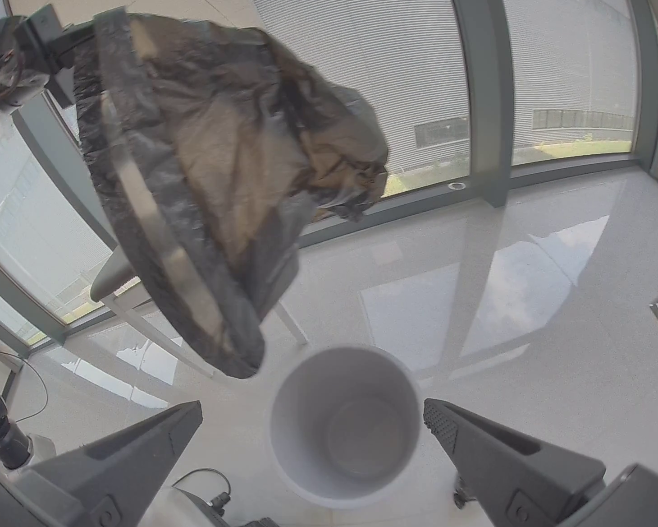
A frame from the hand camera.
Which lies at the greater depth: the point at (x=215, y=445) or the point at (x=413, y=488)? point at (x=215, y=445)
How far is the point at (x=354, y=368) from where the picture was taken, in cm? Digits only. 37.0
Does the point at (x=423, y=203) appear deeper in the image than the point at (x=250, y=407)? Yes.
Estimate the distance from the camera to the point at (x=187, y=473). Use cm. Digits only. 40.9
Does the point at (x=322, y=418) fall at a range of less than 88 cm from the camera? Yes.
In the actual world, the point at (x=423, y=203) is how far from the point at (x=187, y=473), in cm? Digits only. 119.9
